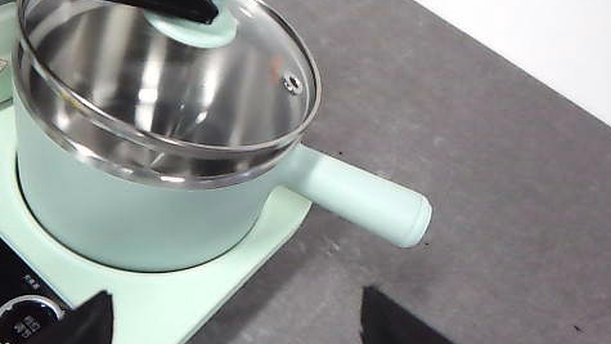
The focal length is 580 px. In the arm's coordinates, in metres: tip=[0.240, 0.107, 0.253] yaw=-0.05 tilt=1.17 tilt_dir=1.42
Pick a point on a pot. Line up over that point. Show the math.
Pot: pixel (127, 159)
Going straight down, the gripper lands: below the image
Error right in the image ≈ -0.032 m
Error up in the image ≈ 0.117 m
Image right, in the arm's axes = (cos(yaw), sin(yaw)) = (cos(-0.05), sin(-0.05)) = (0.999, -0.050)
Image up, in the arm's axes = (-sin(yaw), cos(yaw)) = (0.050, 0.999)
Move = error right * image right + error up * image up = -0.032 * (0.999, -0.050) + 0.117 * (0.050, 0.999) = (-0.026, 0.118) m
New position = tip + move = (0.240, 0.107) + (-0.026, 0.118) = (0.214, 0.225) m
Distance to move = sqrt((-0.026)^2 + 0.118^2) = 0.121 m
Lined up before moving (within 0.02 m)? 0.121 >= 0.02, so no
